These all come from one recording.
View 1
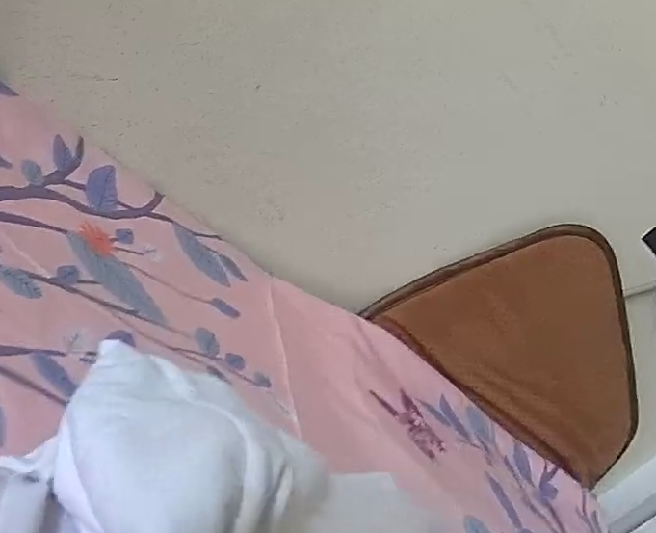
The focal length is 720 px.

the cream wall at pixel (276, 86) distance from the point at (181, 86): 7 cm
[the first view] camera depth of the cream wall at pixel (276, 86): 49 cm
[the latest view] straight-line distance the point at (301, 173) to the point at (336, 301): 13 cm
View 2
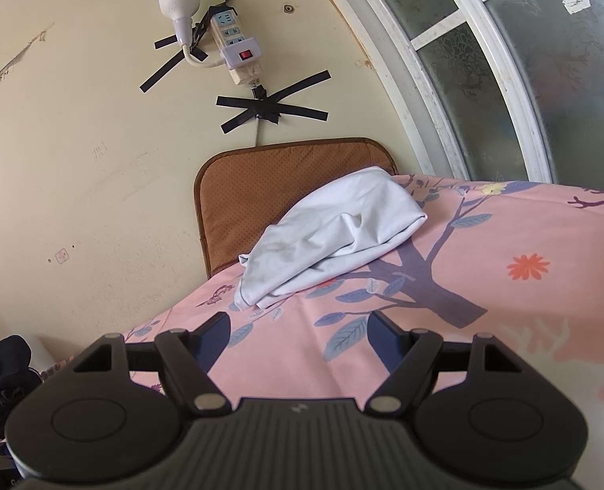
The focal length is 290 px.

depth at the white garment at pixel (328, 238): 33 cm
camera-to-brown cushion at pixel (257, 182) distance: 54 cm
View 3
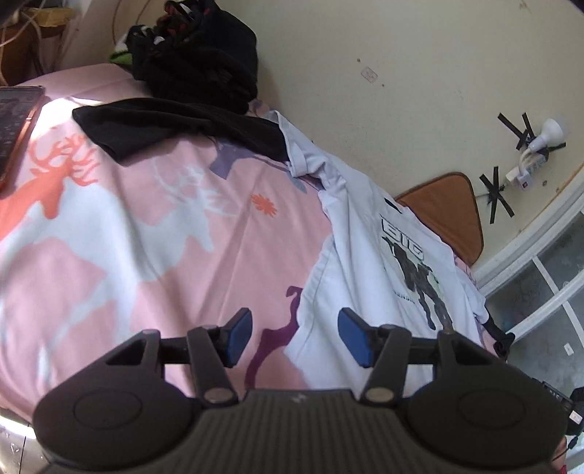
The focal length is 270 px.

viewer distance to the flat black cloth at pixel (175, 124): 26 cm
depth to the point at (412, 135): 59 cm
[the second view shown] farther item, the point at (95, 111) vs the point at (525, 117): the point at (95, 111)
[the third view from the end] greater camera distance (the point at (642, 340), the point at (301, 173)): the point at (642, 340)
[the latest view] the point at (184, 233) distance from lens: 20 cm
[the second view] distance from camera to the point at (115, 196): 50 cm
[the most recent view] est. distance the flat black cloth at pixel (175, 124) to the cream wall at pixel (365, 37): 46 cm
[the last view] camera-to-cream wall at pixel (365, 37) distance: 44 cm
